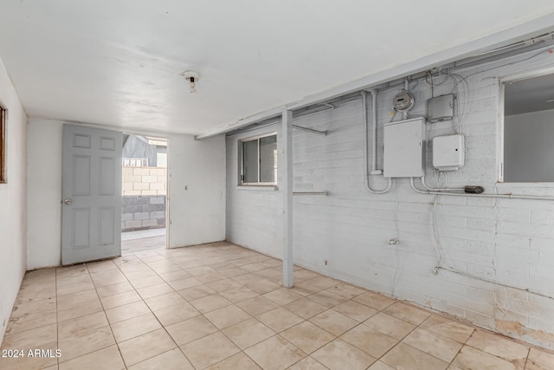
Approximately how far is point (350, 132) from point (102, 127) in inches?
163

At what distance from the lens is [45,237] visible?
424 centimetres

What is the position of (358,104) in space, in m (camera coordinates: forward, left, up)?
(3.40, -1.01, 0.99)

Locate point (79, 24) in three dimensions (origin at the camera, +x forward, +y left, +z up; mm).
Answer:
(1723, 1236, 1001)

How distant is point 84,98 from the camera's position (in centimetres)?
324

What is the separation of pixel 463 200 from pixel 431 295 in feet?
3.32

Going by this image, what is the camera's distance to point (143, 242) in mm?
6148

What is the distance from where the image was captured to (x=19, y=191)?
339 centimetres

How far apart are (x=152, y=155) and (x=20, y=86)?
6.09m

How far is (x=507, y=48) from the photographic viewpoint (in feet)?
7.16

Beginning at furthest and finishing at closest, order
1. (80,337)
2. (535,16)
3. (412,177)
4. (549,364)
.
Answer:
(412,177) > (80,337) > (549,364) > (535,16)

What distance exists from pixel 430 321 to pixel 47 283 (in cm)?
452

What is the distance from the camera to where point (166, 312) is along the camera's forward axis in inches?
110

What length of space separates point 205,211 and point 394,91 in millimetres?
4330

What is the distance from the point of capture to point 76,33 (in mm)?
1818

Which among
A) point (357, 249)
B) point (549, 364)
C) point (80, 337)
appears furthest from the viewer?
point (357, 249)

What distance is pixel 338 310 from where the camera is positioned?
2822 mm

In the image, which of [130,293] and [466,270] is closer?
[466,270]

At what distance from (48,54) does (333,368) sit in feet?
10.4

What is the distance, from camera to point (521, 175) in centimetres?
502

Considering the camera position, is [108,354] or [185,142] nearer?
[108,354]

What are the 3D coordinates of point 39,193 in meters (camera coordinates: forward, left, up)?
(4.21, 3.63, -0.13)

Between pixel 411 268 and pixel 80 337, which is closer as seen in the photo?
pixel 80 337
